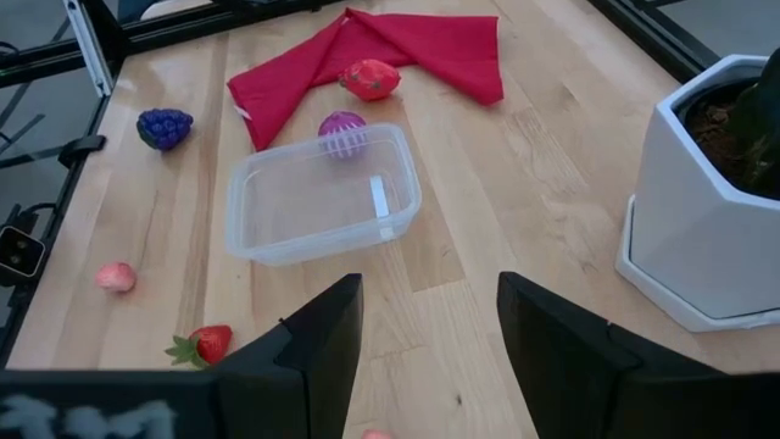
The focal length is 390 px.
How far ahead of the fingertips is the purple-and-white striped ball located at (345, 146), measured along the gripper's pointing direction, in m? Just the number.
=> 0.310
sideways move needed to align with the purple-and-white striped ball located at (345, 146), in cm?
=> left: 5.9
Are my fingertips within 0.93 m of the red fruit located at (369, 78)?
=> yep
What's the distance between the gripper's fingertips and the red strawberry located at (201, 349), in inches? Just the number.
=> 10.7
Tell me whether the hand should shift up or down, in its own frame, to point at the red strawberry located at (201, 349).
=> down
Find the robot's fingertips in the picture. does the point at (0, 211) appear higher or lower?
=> higher
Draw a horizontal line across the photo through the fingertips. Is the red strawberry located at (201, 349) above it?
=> nope
